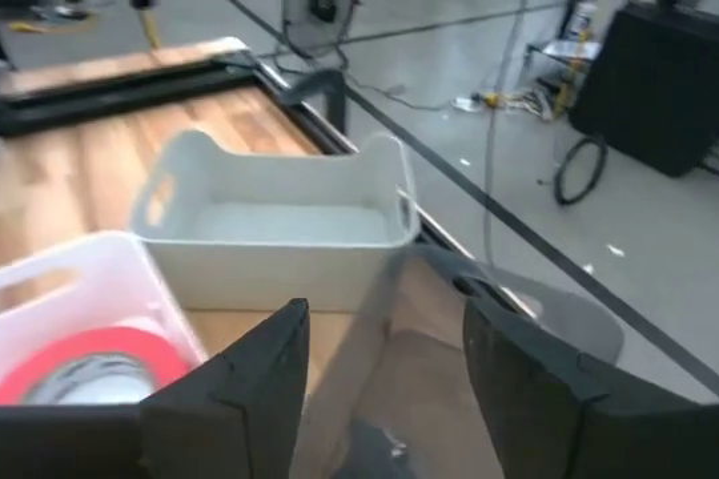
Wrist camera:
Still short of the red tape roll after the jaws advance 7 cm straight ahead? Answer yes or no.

Yes

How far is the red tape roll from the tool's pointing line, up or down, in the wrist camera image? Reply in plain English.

That's 10.0 cm down, gripper frame.

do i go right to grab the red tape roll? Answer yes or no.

No

